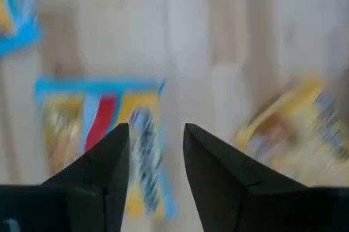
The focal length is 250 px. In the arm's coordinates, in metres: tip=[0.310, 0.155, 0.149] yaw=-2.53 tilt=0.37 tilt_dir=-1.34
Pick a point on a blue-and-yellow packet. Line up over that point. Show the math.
Blue-and-yellow packet: at (102, 115)
Going straight down, the gripper lands at: (127, 107)
Offset right in the image ≈ -0.024 m
Offset up in the image ≈ -0.009 m
Image right, in the arm's axes = (cos(yaw), sin(yaw)) = (cos(-2.53), sin(-2.53)) = (-0.819, -0.574)
Image up, in the arm's axes = (-sin(yaw), cos(yaw)) = (0.574, -0.819)
Move = offset right × image right + offset up × image up = -0.024 × (-0.819, -0.574) + (-0.009) × (0.574, -0.819) = (0.014, 0.021) m
Target = tip + move = (0.310, 0.155) + (0.014, 0.021) = (0.324, 0.176) m
Length of the move = √(0.014² + 0.021²) = 0.025 m
Lined up before moving (within 0.02 m)? 0.025 ≥ 0.02, so no
